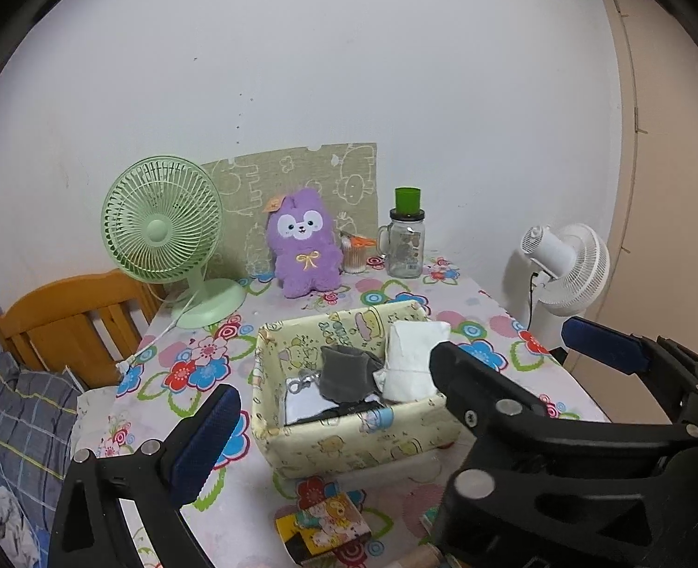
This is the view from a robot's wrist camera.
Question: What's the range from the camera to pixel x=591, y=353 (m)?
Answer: 0.111 m

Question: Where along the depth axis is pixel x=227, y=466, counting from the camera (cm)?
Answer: 25.2 cm

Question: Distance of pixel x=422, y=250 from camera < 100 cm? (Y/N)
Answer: Y

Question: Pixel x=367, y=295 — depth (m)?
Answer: 0.554 m

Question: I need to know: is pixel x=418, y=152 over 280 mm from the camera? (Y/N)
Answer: Y

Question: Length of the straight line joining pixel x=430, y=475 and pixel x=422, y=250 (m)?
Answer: 0.442 m

